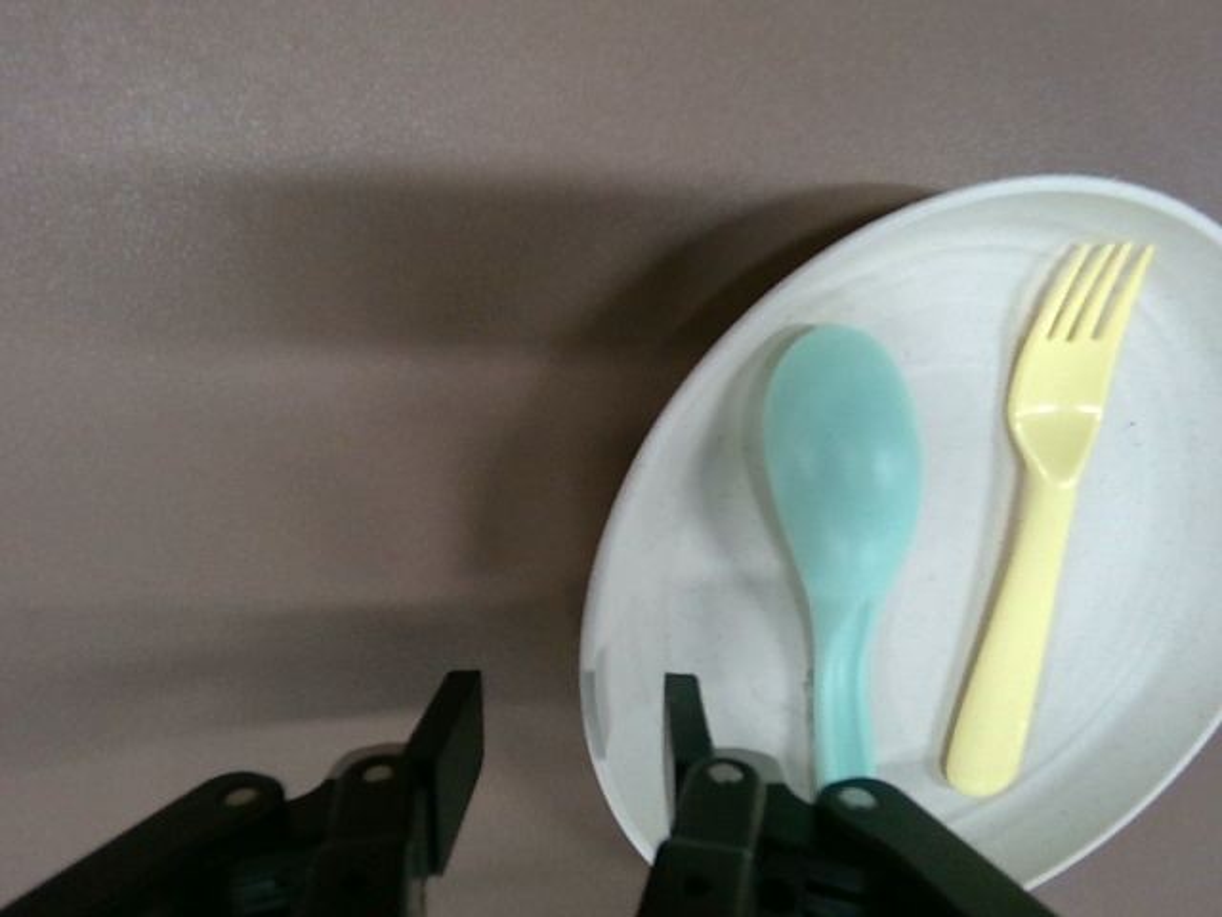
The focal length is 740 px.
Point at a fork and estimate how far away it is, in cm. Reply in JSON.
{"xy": [1039, 554], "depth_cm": 19.5}
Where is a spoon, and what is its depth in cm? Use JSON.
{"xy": [844, 497], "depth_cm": 16.4}
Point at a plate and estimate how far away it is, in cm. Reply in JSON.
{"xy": [1146, 631], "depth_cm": 21.7}
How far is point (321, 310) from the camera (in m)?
0.141
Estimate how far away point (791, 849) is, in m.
0.106
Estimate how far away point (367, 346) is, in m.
0.145
